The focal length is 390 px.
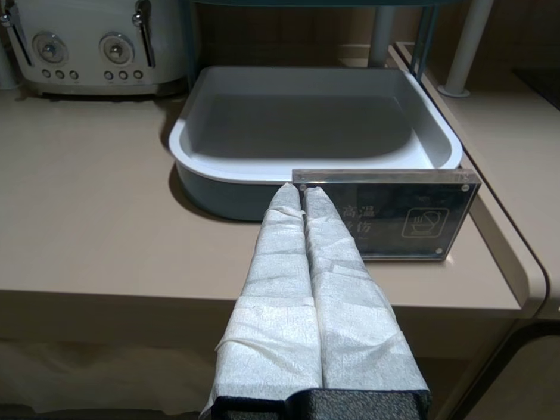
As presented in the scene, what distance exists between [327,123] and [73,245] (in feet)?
1.189

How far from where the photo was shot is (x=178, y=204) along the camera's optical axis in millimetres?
412

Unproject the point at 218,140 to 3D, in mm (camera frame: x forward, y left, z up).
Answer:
(513, 81, 92)

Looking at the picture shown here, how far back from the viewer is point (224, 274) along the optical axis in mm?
339

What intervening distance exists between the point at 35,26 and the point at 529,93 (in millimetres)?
766

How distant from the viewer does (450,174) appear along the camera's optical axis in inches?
12.38

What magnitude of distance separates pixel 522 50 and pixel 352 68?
395mm

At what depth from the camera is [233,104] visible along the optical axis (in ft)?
1.951

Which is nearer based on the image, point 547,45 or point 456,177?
point 456,177

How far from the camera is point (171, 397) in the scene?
0.429 metres

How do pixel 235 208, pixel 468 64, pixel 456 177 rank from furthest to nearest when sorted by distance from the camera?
pixel 468 64, pixel 235 208, pixel 456 177

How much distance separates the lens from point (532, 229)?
1.177ft

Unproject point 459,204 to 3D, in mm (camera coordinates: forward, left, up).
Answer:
(321, -146, 4)

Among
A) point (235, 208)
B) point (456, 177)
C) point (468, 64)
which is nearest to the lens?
point (456, 177)

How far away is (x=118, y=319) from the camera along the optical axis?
0.341m

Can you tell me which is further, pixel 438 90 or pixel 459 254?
pixel 438 90

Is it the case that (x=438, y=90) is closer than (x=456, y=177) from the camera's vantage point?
No

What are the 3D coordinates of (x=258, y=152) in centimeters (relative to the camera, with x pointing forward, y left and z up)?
(49.4, 2.8, 7.3)

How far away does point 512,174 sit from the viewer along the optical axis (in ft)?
1.541

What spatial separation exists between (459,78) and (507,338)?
445 millimetres

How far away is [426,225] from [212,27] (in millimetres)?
631

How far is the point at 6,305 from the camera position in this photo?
13.29 inches

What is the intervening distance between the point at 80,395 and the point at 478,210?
0.491 m
